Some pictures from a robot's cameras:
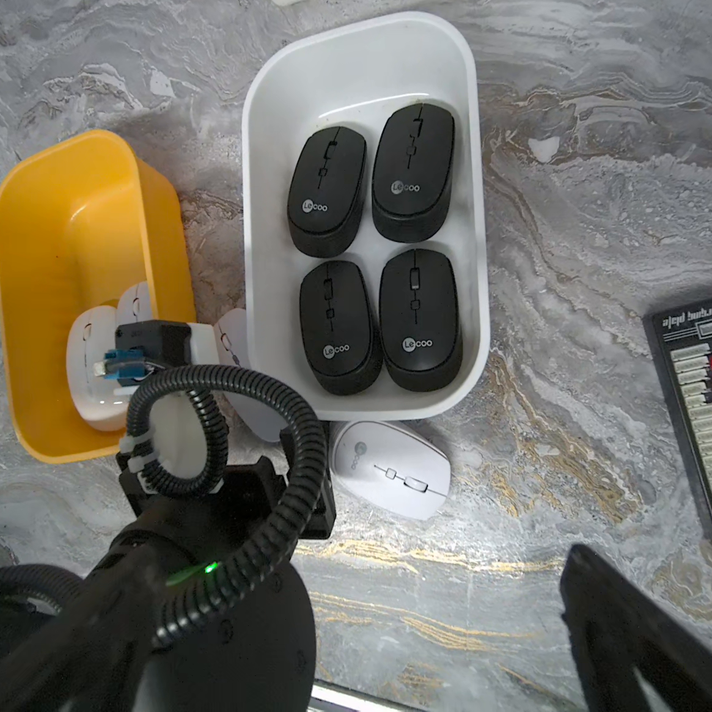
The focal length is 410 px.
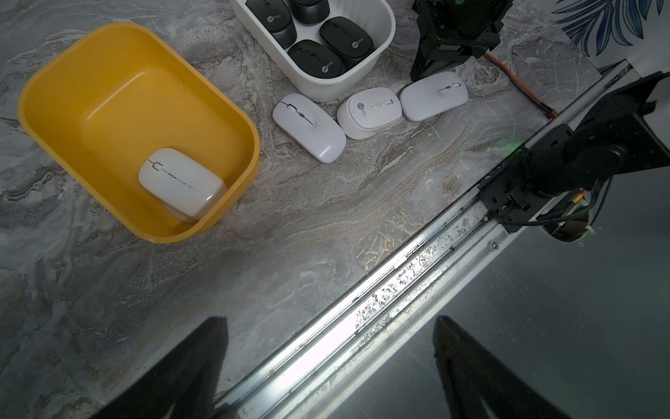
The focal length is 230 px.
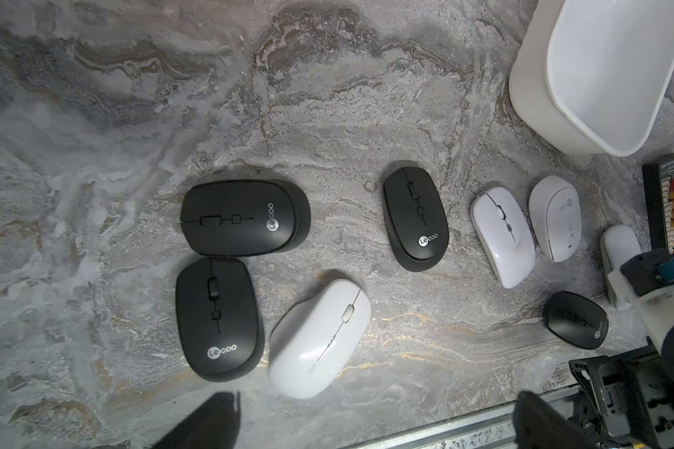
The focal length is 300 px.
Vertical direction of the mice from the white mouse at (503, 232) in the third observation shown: down
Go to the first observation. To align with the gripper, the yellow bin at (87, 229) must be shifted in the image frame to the right.
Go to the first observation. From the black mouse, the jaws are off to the left as seen in the photo.
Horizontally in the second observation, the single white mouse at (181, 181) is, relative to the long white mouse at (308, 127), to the left.
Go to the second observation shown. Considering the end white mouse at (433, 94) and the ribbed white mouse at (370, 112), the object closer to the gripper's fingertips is the ribbed white mouse.
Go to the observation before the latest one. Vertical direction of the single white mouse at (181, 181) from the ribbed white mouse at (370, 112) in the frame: down
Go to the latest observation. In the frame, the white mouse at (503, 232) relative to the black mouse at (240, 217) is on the right.
